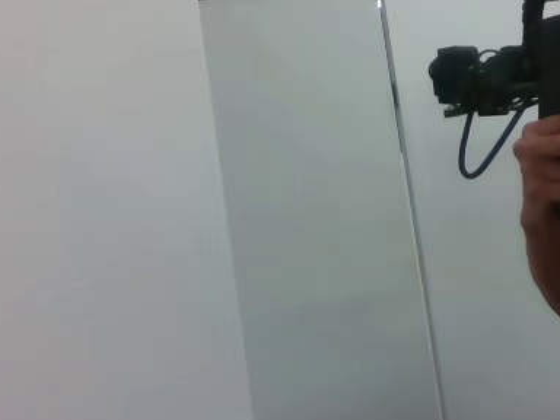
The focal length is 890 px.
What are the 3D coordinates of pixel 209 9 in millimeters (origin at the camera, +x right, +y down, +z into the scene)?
(-118, -337, 1522)

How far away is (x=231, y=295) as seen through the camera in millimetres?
824

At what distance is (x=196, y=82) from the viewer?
86.1 cm

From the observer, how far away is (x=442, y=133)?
1.49 metres

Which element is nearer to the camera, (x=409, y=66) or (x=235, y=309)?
(x=235, y=309)

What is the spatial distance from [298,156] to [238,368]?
2.273ft

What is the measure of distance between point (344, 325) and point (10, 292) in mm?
706

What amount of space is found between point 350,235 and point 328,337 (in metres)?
0.17

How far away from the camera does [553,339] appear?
56.99 inches

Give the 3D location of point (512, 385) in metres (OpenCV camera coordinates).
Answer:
(0.379, 0.287, 1.425)

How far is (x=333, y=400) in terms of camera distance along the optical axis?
139.0cm

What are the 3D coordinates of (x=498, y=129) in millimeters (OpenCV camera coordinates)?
(372, -139, 1507)

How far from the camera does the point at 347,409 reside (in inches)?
54.71

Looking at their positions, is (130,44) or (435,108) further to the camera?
(435,108)

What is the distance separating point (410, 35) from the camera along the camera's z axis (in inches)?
59.88

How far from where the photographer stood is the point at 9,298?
80.5 centimetres

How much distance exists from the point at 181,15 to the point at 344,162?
0.63m

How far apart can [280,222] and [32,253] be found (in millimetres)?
661

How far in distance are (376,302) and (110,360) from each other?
695mm

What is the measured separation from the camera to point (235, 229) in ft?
4.70

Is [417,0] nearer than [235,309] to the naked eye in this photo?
No
